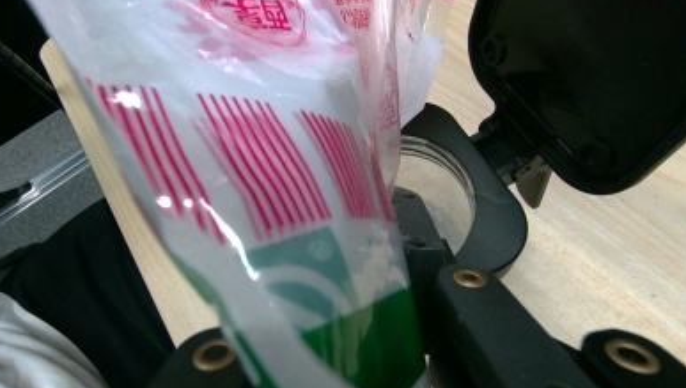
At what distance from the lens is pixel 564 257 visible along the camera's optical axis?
0.619 feet

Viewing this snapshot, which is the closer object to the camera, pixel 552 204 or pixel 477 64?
pixel 477 64

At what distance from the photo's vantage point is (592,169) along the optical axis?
0.105 m

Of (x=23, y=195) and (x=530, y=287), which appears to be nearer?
(x=530, y=287)

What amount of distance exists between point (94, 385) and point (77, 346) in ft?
0.154

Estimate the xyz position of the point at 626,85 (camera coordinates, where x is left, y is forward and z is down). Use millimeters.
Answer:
(-67, 90, -26)

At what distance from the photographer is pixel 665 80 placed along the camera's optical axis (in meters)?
0.081

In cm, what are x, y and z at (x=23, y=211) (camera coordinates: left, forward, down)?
(95.6, 115.6, 5.3)

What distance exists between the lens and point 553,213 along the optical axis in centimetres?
20.0

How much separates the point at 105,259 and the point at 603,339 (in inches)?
14.06

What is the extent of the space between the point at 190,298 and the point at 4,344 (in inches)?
5.24

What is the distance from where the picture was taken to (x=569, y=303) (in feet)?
0.587

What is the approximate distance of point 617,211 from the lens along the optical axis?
0.193 meters

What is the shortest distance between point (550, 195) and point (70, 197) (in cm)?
131.9

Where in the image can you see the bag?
(265, 158)

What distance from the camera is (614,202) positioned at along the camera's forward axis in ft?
0.643

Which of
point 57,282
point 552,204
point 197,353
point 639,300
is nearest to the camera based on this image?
point 197,353

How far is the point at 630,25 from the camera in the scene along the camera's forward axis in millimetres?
85
